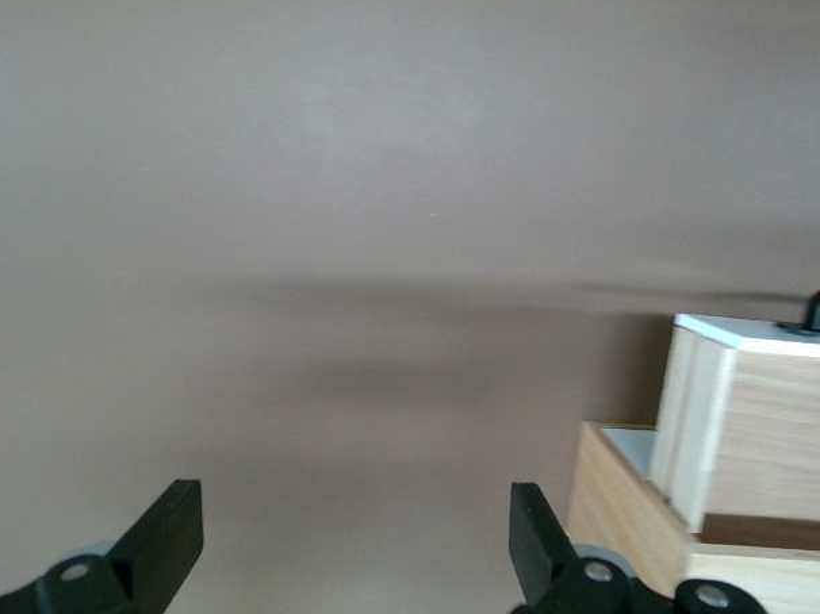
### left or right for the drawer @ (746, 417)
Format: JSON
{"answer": "right"}

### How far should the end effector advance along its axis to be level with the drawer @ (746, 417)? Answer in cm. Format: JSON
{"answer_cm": 20.0}

